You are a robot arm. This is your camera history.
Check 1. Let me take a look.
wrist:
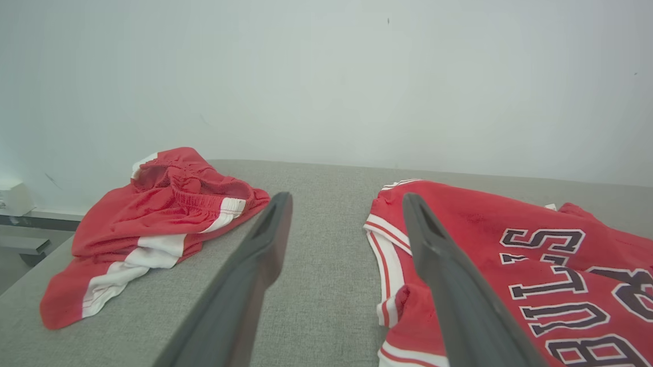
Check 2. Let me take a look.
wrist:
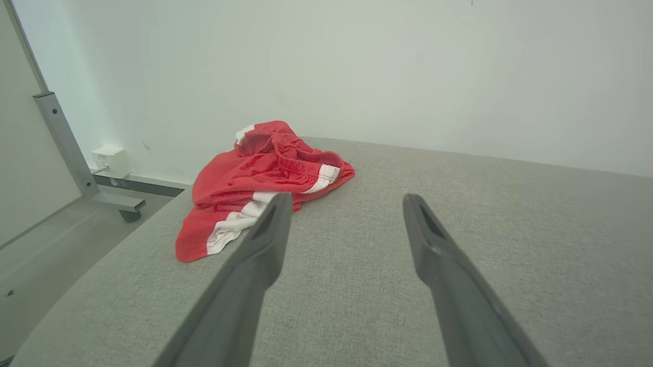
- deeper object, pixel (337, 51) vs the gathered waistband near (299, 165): pixel (337, 51)
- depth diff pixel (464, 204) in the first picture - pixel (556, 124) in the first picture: -0.319 m
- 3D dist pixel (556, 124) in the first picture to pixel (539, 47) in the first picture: 0.182 m
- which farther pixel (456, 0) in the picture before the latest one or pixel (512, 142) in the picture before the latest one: pixel (512, 142) in the picture before the latest one
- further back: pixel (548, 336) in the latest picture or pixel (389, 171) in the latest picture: pixel (389, 171) in the latest picture
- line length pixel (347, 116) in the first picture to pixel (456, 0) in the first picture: 0.309 m
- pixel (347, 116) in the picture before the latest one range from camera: 0.630 m
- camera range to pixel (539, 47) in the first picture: 0.549 m
